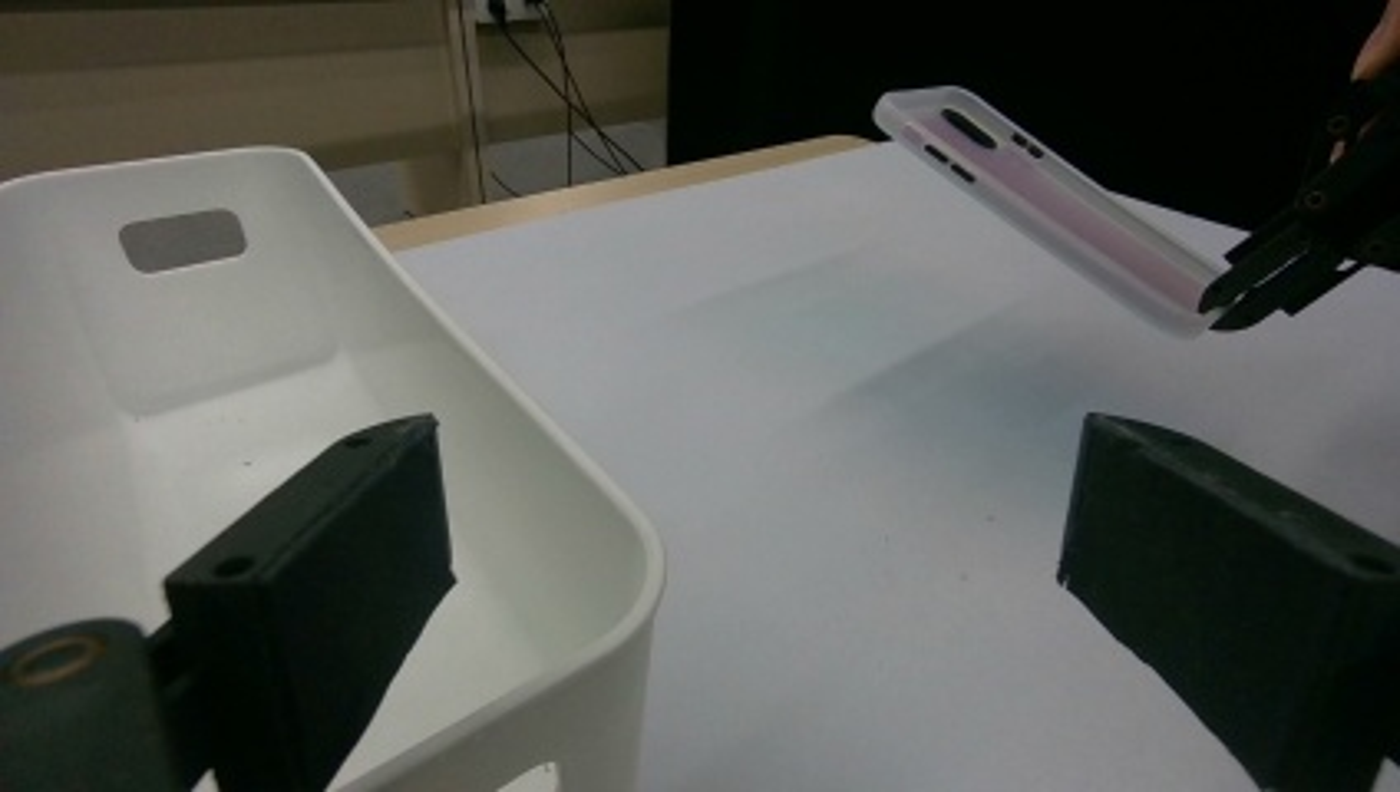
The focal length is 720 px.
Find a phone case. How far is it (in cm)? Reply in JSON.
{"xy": [945, 123], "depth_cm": 29.6}
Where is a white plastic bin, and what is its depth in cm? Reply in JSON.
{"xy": [193, 371], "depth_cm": 29.8}
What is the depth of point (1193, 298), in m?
0.26
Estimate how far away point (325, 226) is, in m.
0.27
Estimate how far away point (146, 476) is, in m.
0.26
